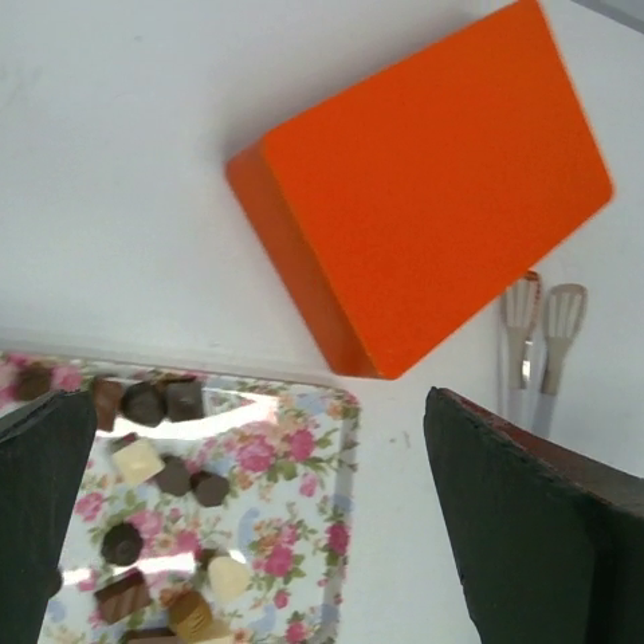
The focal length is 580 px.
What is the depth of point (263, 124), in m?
0.46
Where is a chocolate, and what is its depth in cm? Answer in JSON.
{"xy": [144, 403], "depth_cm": 40.1}
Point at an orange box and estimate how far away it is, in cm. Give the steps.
Location: (436, 188)
Opposite edges: (374, 75), (495, 296)
Size in pixels = √((495 − 374)² + (296 − 75)²) = 252 px
Physical size ≈ 19.6 cm
Distance from the camera = focal length × physical size ÷ size in pixels = 580 × 19.6 ÷ 252 = 45.1 cm
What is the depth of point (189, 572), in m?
0.42
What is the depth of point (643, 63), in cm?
67.6
